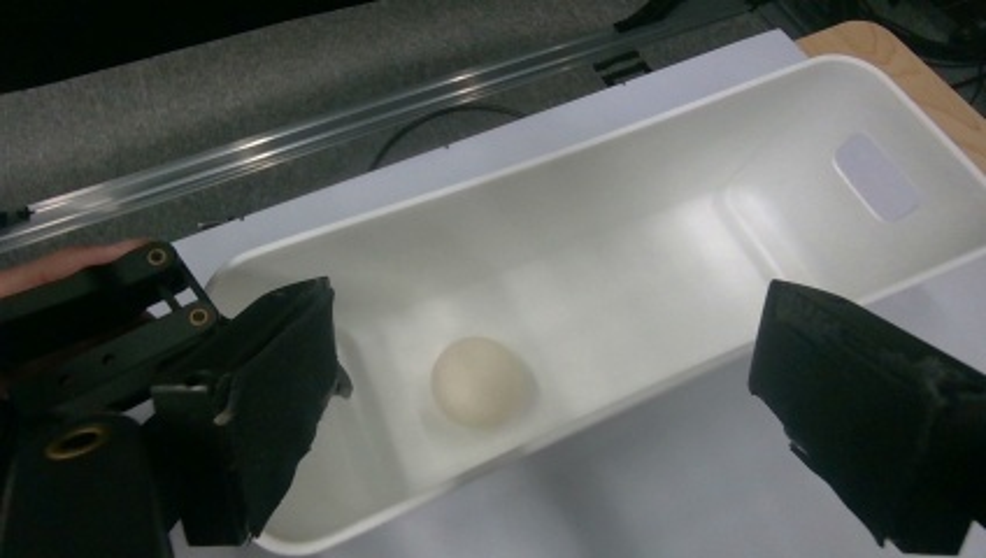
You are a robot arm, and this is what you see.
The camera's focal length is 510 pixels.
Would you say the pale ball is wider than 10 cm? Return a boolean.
false
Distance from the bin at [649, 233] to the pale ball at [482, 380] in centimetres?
12.4 cm
